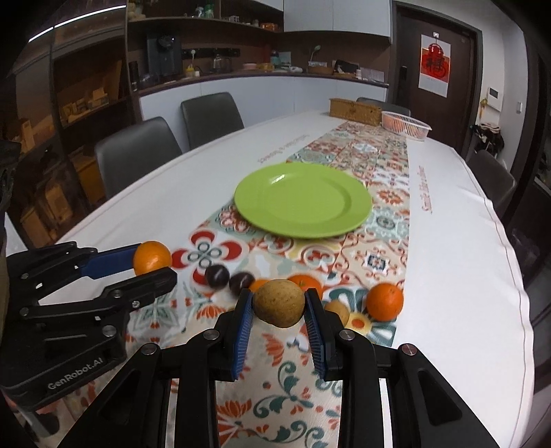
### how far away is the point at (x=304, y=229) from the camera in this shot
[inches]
10.6 inches

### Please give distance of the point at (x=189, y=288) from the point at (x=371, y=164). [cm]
47.6 centimetres

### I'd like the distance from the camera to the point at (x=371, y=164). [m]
0.469 metres

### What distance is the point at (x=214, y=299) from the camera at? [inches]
8.4 inches

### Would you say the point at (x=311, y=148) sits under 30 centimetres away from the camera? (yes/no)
No

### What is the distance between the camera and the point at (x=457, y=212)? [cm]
33.6 centimetres

